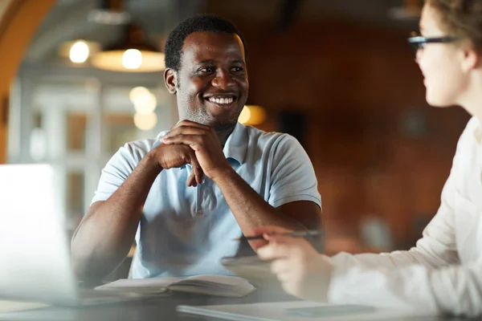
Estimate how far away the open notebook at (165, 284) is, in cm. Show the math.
Edges: (106, 283), (254, 290)
Physical size ≈ 33.7 cm
Size in pixels = √((254 − 106)² + (290 − 283)²) = 148 px
Focal length ≈ 730 px
Depth = focal length × physical size / size in pixels = 730 × 33.7 / 148 = 166.2 cm
